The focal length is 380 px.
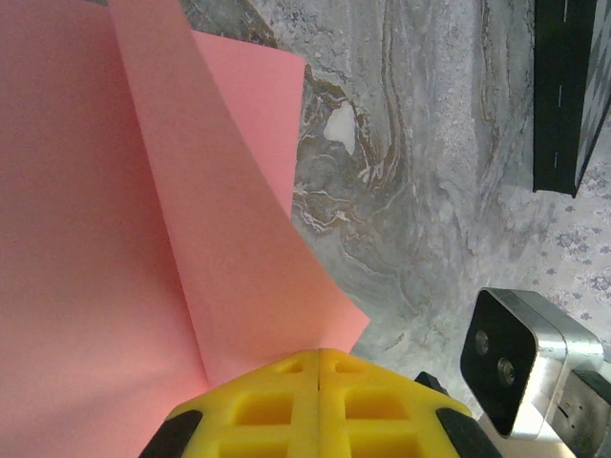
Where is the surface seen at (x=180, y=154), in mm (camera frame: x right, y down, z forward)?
(-25, -14, 71)

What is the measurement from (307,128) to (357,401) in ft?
0.31

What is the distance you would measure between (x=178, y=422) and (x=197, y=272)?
32 millimetres

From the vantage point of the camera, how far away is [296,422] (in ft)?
0.20

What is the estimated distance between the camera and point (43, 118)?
0.08 m

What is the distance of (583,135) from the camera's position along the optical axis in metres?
0.38

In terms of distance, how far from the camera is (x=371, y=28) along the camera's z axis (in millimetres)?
149

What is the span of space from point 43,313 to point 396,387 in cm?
7.8

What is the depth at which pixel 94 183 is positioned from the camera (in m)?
0.09

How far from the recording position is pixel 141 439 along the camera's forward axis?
0.352 feet

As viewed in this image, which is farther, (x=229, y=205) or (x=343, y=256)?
(x=343, y=256)

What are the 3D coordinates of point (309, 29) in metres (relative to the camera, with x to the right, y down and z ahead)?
(0.000, -0.067, 0.125)

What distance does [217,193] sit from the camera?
73mm

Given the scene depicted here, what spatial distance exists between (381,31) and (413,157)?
0.07 m

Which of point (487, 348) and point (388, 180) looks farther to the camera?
point (388, 180)

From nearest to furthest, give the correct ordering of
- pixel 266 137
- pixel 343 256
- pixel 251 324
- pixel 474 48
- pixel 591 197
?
pixel 251 324 → pixel 266 137 → pixel 343 256 → pixel 474 48 → pixel 591 197

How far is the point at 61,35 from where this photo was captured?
7.5cm

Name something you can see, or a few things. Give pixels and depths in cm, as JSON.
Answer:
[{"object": "sheet", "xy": [144, 239], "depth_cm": 9.5}]
